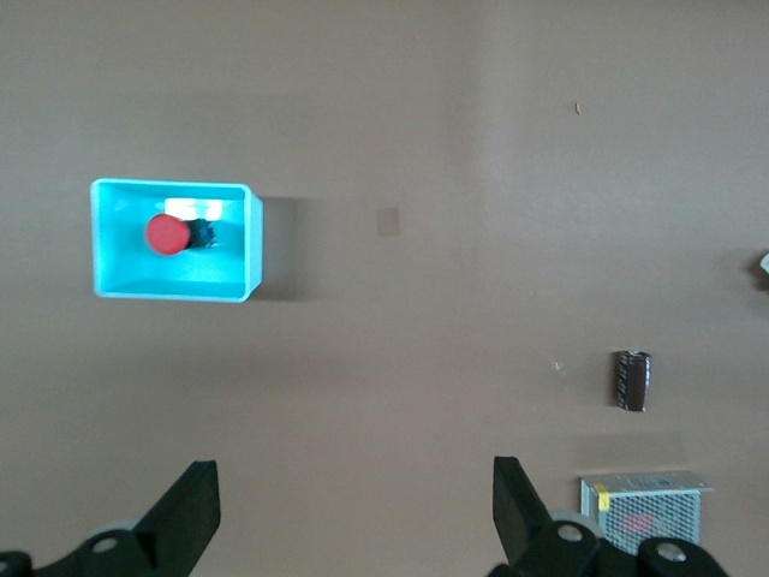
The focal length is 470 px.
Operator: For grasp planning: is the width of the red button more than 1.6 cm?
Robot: Yes
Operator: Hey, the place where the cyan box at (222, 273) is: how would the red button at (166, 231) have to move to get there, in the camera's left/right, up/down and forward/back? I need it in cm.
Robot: 1.9 right, 3.4 down, 9.1 forward
